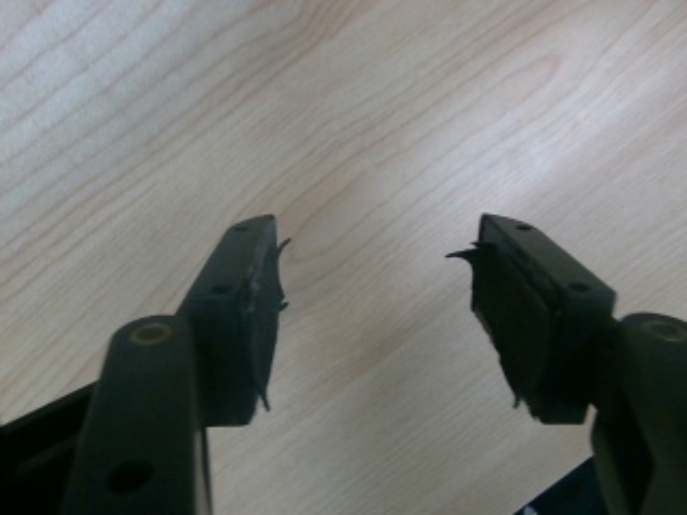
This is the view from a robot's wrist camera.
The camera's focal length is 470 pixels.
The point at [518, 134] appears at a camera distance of 0.148 metres.
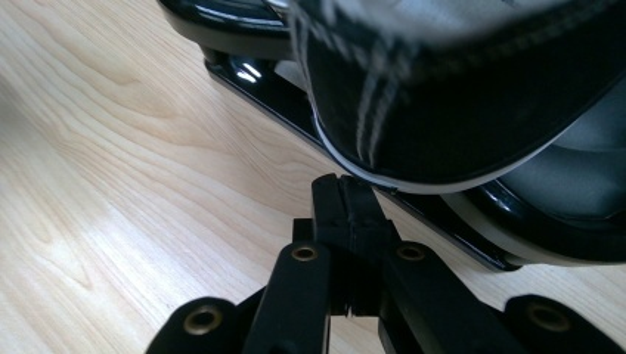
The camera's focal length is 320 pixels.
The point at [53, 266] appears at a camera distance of 0.228 metres.
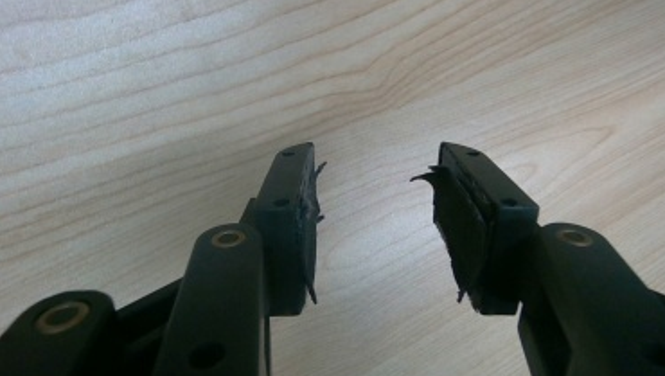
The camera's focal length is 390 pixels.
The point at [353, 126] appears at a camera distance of 0.151 metres.
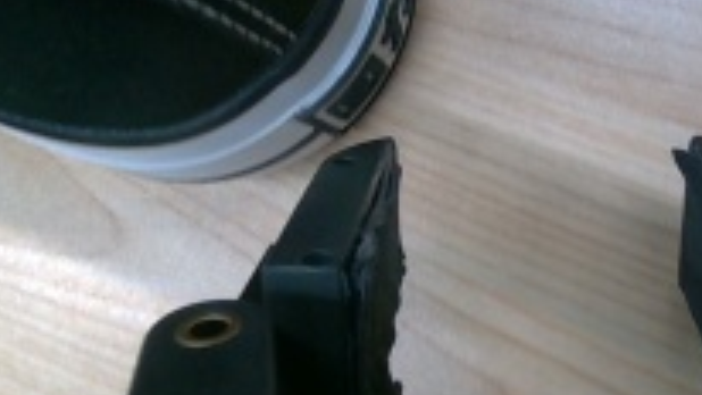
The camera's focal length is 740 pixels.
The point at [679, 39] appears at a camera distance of 0.115 metres.
